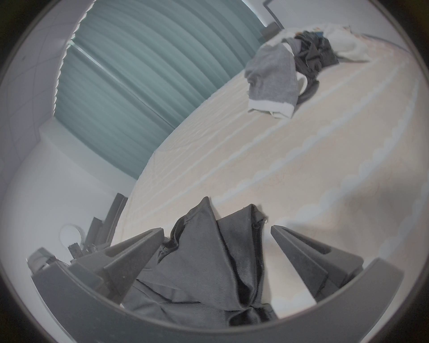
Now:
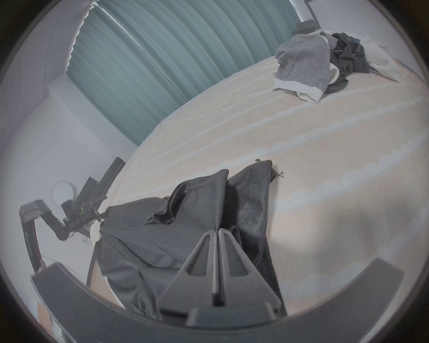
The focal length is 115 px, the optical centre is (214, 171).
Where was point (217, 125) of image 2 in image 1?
[204, 157]
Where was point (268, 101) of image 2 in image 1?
[245, 124]
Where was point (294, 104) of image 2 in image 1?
[269, 124]
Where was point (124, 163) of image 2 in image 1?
[126, 198]
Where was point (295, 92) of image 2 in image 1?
[268, 112]
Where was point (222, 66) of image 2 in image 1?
[200, 89]
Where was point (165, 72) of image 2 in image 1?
[148, 104]
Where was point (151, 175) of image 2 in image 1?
[154, 213]
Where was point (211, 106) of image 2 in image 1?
[197, 134]
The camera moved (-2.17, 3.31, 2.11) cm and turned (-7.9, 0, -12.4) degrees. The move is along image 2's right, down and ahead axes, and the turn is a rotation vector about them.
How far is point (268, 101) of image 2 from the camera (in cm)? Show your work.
Match in image 1: (245, 124)
Lens distortion: too large to triangulate
Estimated depth ≈ 23.1 cm
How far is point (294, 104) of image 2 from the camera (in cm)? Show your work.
Match in image 1: (269, 124)
Lens distortion: too large to triangulate
Estimated depth ≈ 17.4 cm
